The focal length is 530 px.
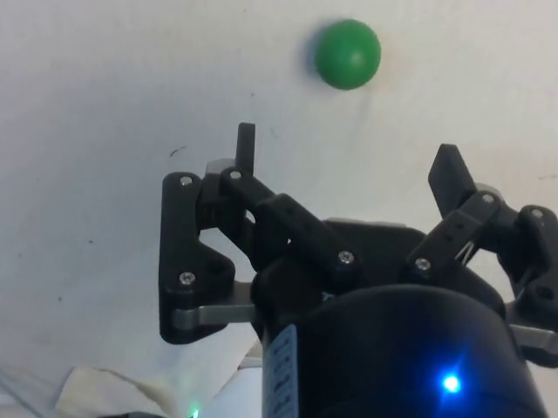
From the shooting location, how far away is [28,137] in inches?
16.62

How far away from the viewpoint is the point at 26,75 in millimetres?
391

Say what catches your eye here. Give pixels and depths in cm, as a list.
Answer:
- small green ball (347, 53): 33.3 cm

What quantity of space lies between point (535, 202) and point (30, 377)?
0.555 m

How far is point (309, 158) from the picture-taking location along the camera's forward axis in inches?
16.82

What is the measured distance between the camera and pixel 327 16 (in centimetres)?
36.0

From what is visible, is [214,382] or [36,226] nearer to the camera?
[36,226]

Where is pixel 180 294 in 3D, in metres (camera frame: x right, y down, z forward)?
(-0.026, 0.020, 0.140)

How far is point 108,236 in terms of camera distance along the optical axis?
1.581ft

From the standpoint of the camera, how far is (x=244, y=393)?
61.7 cm

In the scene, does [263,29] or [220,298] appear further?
[263,29]

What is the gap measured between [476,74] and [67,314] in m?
0.441

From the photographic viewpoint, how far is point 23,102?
1.326 ft

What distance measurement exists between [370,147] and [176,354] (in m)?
0.320

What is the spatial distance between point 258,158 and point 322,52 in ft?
0.368

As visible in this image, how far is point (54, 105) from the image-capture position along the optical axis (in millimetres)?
405

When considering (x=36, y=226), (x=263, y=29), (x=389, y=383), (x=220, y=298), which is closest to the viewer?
(x=389, y=383)

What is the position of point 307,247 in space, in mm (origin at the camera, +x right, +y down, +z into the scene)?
(7, 8, 142)
